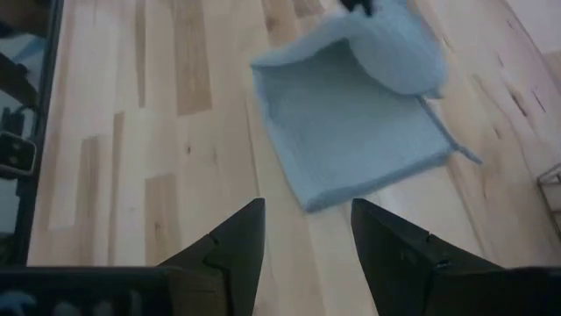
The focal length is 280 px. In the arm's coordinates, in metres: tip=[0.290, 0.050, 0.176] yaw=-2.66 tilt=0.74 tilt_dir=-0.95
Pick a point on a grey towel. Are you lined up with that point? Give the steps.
Grey towel: at (351, 140)
Going straight down, the gripper lands at: (316, 246)
Error right in the picture: about 0.044 m
Error up in the picture: about 0.114 m
Picture right, in the arm's axes = (cos(yaw), sin(yaw)) = (cos(-2.66), sin(-2.66)) = (-0.886, -0.463)
Picture up, in the arm's axes = (-sin(yaw), cos(yaw)) = (0.463, -0.886)
Move = error right * picture right + error up * picture up = 0.044 * (-0.886, -0.463) + 0.114 * (0.463, -0.886) = (0.014, -0.121) m
New position = tip + move = (0.290, 0.050) + (0.014, -0.121) = (0.304, -0.071) m
Length of the move = sqrt(0.014^2 + (-0.121)^2) = 0.122 m
Lined up (within 0.02 m)? 0.122 >= 0.02, so no
